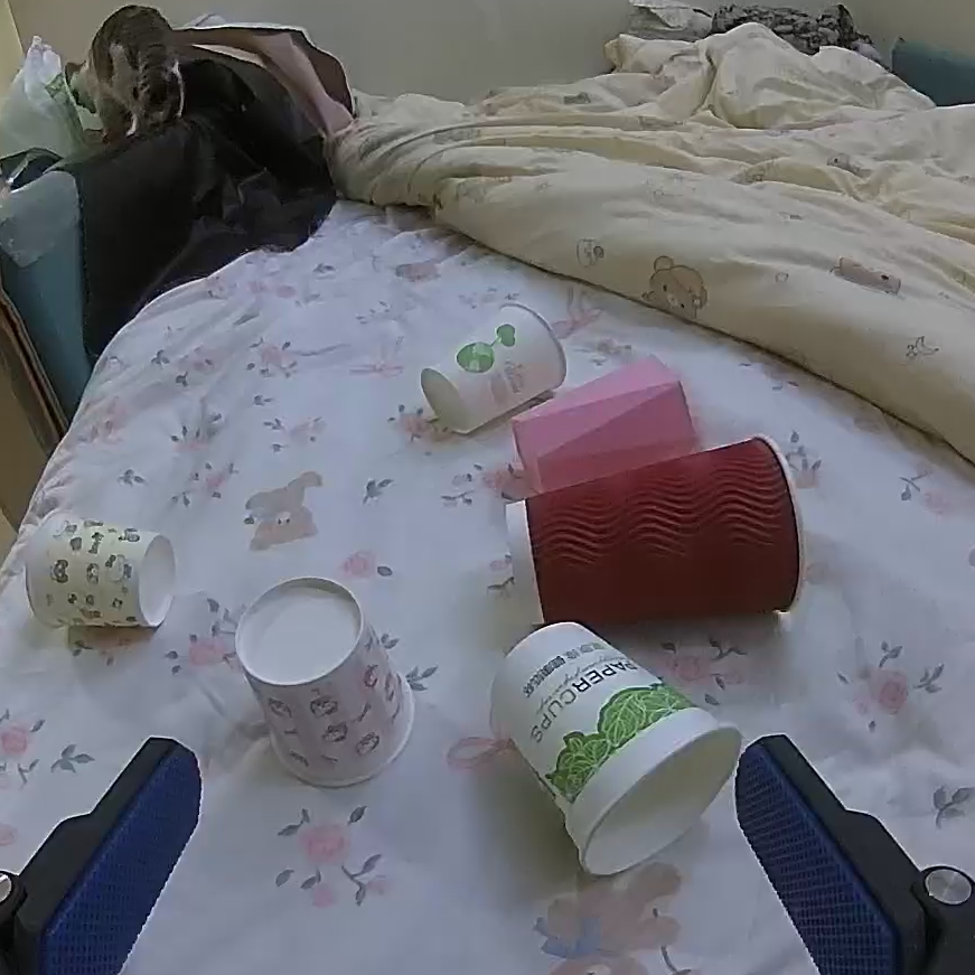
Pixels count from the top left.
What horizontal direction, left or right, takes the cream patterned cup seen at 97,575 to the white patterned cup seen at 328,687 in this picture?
Right.

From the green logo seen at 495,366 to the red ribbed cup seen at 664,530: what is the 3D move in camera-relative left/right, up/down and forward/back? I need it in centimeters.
Right by 6.6 cm / down by 11.0 cm / back by 14.7 cm.

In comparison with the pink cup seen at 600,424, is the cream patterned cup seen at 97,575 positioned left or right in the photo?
Left.

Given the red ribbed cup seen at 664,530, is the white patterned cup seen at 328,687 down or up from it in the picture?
Down.

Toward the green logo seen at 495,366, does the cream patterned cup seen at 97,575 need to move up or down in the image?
Up.

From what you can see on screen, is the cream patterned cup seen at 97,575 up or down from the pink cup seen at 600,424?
Down.

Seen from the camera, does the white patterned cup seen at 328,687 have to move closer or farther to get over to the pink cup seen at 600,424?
Farther.

